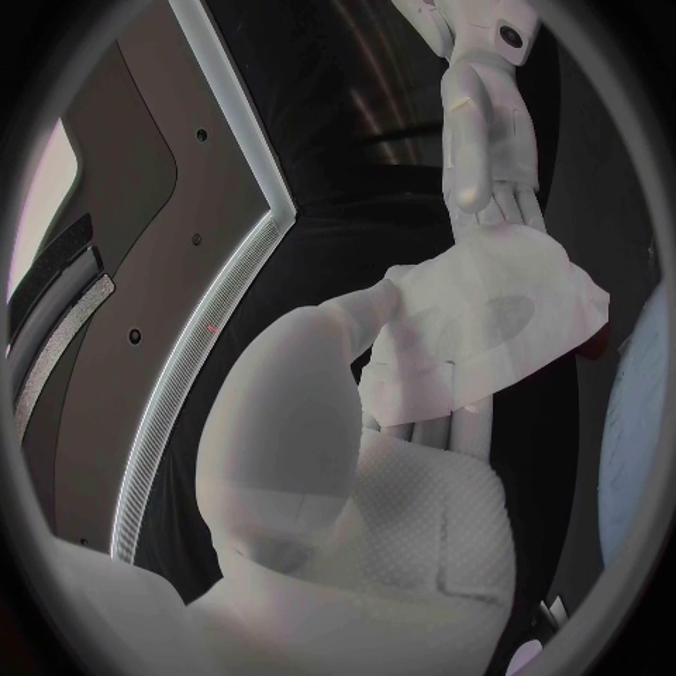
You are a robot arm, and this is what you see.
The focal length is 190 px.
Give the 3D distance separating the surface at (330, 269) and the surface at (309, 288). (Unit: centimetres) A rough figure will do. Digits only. 15
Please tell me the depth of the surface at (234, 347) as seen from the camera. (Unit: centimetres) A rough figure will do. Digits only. 113
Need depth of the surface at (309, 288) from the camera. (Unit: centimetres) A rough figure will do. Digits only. 110
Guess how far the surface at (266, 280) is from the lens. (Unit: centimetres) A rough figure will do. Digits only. 132
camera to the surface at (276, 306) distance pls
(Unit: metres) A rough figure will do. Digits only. 1.15
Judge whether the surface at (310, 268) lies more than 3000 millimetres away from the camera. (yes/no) no
